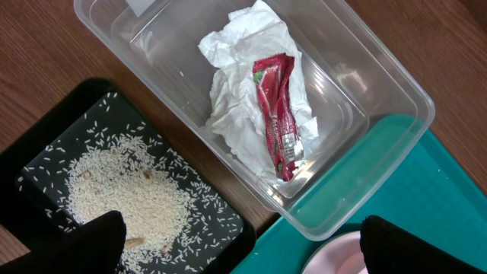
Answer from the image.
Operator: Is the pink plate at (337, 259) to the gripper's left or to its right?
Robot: right
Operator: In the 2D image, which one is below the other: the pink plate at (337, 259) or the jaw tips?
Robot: The pink plate at (337, 259).
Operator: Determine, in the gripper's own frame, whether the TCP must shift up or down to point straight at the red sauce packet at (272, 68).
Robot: up
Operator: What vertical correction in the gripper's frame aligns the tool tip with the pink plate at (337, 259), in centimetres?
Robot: down: 22
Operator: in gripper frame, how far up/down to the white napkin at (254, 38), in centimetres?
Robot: up: 5
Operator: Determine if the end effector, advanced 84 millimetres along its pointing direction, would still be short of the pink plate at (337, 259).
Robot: Yes.
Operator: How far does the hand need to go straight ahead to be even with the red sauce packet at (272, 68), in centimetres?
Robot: 21
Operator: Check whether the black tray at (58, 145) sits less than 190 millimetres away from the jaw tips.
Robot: No.
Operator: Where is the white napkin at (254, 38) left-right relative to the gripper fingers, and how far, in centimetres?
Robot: right: 1
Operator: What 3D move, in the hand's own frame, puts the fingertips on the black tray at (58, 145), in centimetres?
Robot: left: 23 / down: 7 / forward: 19
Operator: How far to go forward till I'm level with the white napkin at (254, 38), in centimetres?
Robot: 24
